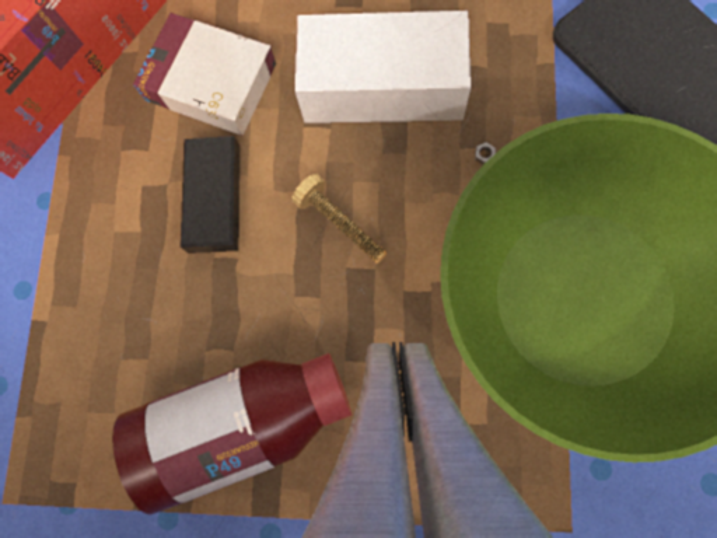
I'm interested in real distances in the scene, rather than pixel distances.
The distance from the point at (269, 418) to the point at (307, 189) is 11.5 cm.
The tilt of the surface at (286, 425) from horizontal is 38°.
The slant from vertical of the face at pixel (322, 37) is 90°.
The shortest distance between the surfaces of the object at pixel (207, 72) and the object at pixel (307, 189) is 5.0 cm.
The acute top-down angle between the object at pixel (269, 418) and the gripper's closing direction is 20°.
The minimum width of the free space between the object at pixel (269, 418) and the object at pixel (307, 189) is 5.2 cm.
